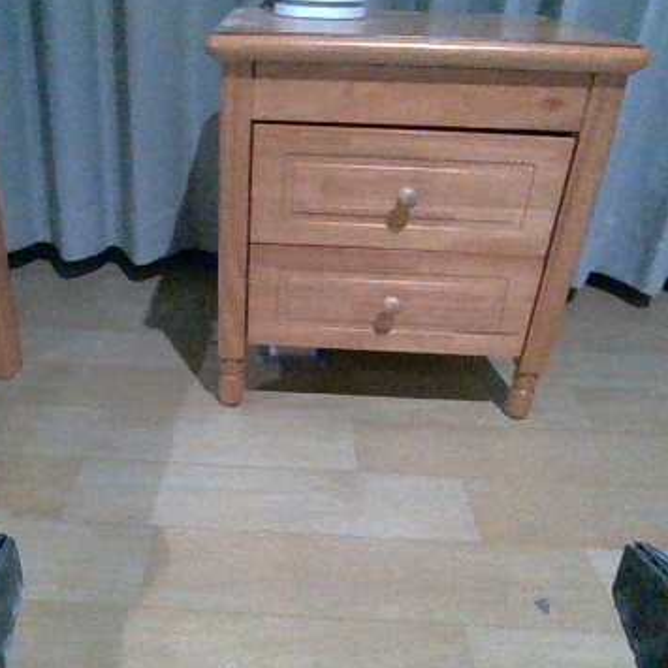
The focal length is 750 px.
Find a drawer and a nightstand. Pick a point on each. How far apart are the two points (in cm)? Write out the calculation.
Drawer: pixel (334, 185), depth ≈ 89.1 cm
Nightstand: pixel (413, 157), depth ≈ 86.9 cm
Gap across the image ≈ 9.3 cm
Depth gap = 89.1 − 86.9 = 2.2 cm
Distance = √(gap across the image² + depth gap²) = √(9.3² + 2.2²) = 9.6 cm
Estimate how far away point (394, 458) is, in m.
0.983
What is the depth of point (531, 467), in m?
0.972
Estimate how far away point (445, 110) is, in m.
0.836
